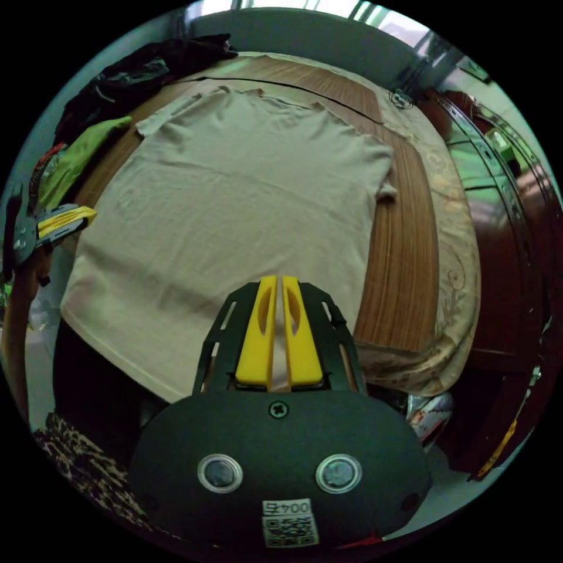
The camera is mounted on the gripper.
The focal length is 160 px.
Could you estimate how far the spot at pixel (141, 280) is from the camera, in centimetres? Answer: It's 18 cm away.
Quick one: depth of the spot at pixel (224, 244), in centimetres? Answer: I'd estimate 20 cm.
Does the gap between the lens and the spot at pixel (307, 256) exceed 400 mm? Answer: No.
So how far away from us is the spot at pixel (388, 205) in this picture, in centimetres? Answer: The camera is 27 cm from the spot at pixel (388, 205).
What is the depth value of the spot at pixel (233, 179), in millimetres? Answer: It's roughly 218 mm from the lens.
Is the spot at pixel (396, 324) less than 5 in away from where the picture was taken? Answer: No.
